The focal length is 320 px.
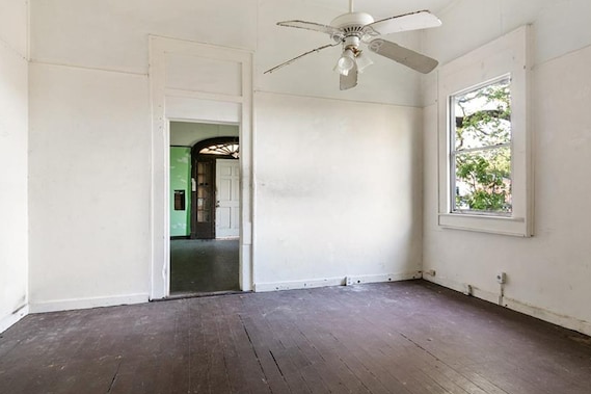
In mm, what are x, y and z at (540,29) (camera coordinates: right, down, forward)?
(2313, -1580, 2996)

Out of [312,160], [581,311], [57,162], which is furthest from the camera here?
[312,160]

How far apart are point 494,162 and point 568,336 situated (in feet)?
5.73

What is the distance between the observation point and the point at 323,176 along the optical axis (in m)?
4.18

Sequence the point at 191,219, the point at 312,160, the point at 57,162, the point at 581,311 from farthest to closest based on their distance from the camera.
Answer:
the point at 191,219
the point at 312,160
the point at 57,162
the point at 581,311

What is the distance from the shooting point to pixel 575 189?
2768 millimetres

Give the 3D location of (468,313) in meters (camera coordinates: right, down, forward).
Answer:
(1.72, 1.15, 3.24)

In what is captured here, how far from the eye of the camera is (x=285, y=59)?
157 inches

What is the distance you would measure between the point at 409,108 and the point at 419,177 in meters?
0.98

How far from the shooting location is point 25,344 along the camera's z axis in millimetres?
2567

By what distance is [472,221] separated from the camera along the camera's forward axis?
373cm

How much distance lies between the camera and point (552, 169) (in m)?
2.95

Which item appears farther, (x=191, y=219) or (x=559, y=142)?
(x=191, y=219)

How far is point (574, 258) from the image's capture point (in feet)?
9.15

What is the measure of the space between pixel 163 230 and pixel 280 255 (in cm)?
138

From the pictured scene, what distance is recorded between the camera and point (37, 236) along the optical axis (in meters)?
3.23

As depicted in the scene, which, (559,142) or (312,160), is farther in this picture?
(312,160)

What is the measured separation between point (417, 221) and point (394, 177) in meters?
0.73

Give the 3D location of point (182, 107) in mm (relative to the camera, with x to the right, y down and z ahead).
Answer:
(-1277, -1013, 3653)

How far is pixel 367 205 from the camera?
14.3ft

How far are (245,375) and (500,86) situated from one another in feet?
12.1

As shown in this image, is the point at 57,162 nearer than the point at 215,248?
Yes

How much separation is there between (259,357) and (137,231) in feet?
6.55
